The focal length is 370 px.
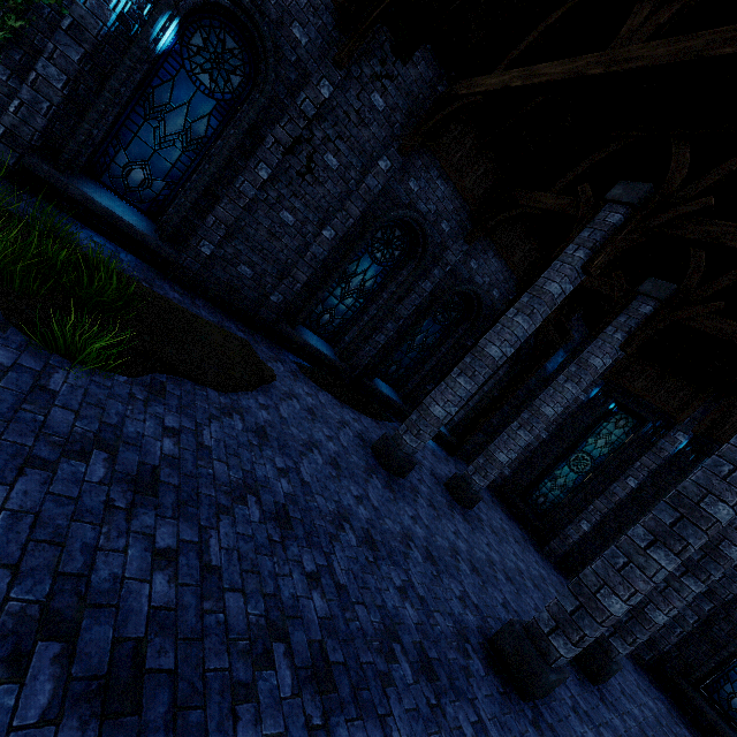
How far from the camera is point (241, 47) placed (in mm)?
6703

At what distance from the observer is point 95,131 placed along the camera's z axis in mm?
6168

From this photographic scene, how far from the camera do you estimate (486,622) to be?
5.49 metres

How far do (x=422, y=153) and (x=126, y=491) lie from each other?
871cm

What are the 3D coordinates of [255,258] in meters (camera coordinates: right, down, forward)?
(-2.53, -2.45, 8.21)

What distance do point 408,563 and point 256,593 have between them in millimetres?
2797

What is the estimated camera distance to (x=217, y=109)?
700cm

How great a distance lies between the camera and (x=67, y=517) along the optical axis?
2.49m

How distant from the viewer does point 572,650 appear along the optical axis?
454 cm

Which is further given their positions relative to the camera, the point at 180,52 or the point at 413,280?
the point at 413,280

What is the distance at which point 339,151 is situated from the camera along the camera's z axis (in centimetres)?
780

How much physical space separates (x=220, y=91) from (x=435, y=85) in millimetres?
4421

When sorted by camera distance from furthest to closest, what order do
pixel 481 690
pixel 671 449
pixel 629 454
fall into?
pixel 629 454 > pixel 671 449 > pixel 481 690

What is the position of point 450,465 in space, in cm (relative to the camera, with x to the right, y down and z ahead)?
(283, 335, 1268)

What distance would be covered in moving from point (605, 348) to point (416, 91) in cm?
723

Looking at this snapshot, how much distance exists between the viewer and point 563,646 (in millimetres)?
4555

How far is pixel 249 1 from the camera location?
616 cm

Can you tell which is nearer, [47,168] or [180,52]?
[47,168]

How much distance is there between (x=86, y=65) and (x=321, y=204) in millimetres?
4306

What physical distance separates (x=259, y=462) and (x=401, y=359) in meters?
7.75

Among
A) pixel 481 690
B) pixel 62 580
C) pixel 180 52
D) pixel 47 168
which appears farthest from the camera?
pixel 180 52

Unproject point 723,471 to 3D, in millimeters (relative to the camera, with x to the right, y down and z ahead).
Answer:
(4180, 1213, 4336)
